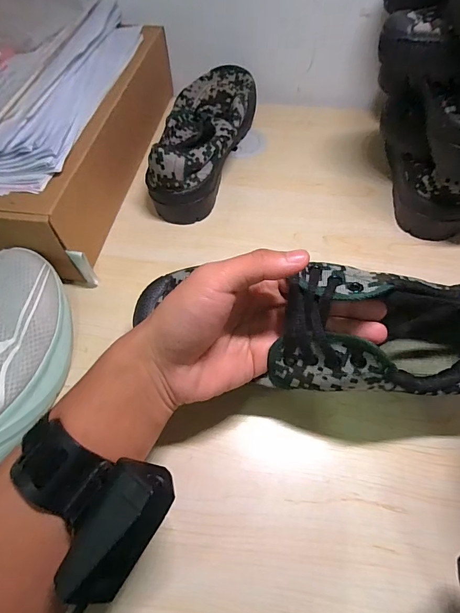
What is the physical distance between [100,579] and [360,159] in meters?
0.472

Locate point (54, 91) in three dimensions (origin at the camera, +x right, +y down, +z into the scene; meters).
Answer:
(-0.175, -0.214, 0.366)

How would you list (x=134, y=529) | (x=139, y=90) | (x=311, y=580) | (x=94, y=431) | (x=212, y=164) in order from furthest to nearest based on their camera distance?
(x=139, y=90)
(x=212, y=164)
(x=311, y=580)
(x=94, y=431)
(x=134, y=529)

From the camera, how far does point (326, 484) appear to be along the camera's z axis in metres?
0.263

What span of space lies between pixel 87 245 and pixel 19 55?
0.208 metres

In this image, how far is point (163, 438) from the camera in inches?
10.96

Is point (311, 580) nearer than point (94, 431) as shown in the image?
No

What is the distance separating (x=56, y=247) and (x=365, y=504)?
0.315 meters

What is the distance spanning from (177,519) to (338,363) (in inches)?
6.07

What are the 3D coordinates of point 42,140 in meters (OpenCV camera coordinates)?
(-0.164, -0.145, 0.322)

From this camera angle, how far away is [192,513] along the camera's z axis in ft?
0.834

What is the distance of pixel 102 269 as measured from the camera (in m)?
0.377

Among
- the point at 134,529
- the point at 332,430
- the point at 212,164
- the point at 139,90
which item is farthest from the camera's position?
the point at 139,90

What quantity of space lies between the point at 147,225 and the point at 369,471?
31.9 cm

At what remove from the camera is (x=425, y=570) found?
23.2 centimetres

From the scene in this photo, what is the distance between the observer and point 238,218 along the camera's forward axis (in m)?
0.410

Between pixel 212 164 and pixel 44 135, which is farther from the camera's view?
pixel 212 164

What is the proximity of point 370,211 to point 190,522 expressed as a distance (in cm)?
34.6

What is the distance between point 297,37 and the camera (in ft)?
1.560

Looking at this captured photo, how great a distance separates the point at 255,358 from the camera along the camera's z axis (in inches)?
9.76

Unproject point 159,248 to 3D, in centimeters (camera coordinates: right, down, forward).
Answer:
(-7.5, -6.2, 39.0)

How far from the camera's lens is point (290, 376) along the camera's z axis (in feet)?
0.809

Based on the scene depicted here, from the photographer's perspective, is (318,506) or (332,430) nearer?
(318,506)
